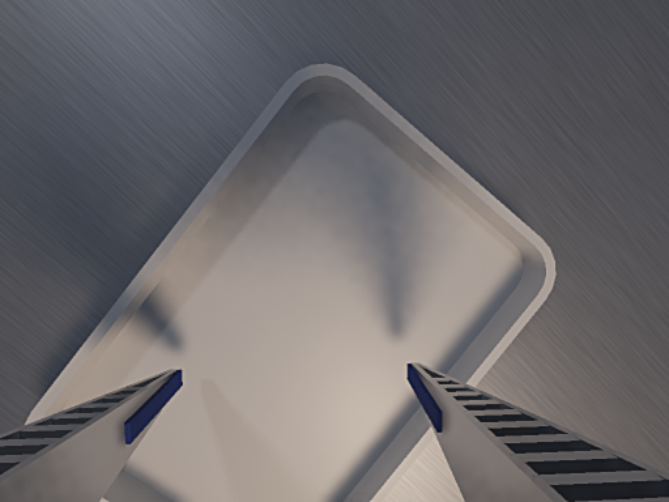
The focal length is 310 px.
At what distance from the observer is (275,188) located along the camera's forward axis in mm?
116

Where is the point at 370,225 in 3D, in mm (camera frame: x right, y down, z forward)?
(14, -10, 120)

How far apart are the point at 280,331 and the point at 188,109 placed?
91mm

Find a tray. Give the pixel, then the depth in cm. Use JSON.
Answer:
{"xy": [311, 307], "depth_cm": 12.1}

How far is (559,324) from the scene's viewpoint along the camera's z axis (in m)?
0.133

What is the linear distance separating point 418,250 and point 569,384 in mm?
93

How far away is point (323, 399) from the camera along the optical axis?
0.410 ft

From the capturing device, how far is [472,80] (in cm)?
12.1

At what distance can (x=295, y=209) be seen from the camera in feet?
0.386

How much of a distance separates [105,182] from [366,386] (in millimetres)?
129

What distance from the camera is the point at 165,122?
11.5 cm

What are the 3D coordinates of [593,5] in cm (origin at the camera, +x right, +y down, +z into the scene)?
(10.3, -9.8, 12.2)

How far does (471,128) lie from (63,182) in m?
0.157

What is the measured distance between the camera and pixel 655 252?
133 millimetres

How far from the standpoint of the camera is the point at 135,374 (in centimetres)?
11.9
